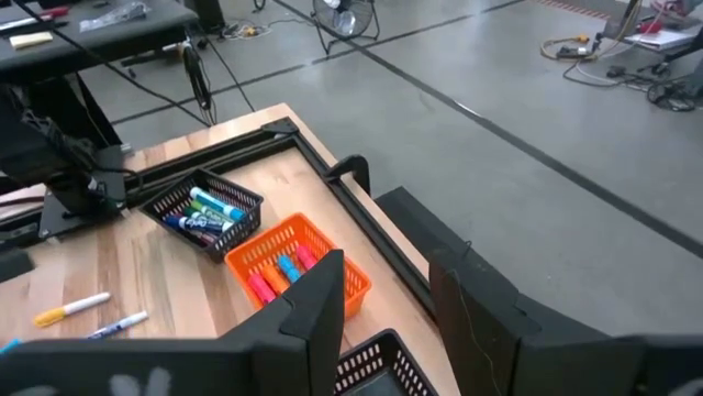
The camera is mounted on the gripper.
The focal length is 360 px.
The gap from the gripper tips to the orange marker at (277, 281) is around 36.3cm.
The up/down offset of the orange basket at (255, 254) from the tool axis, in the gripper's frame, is 17.2cm down.
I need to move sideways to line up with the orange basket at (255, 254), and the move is 13.6cm left.
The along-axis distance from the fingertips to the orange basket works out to 30.7cm.
